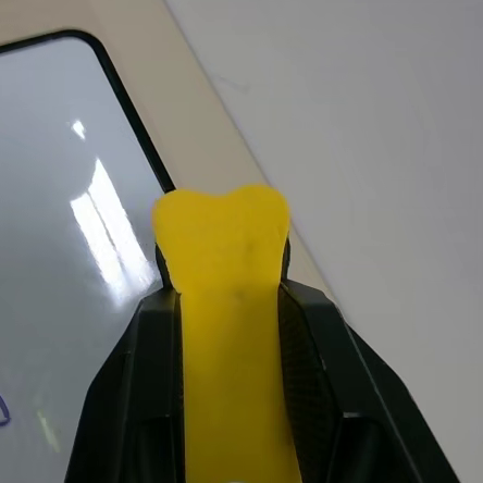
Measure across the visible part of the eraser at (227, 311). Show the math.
True size ≈ 6.3 cm
Edge pixels: (219, 195), (241, 482)
Apparent size = sqrt((241 - 219)^2 + (482 - 195)^2) = 288 px
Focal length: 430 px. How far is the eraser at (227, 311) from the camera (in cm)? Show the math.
Depth = focal length * true size / apparent size = 430 * 6.3 / 288 = 9.4 cm
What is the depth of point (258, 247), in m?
0.10
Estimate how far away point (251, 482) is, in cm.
8.4
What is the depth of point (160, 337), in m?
0.07
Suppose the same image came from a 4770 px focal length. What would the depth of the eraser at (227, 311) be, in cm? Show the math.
Depth = focal length * true size / apparent size = 4770 * 6.3 / 288 = 104.3 cm
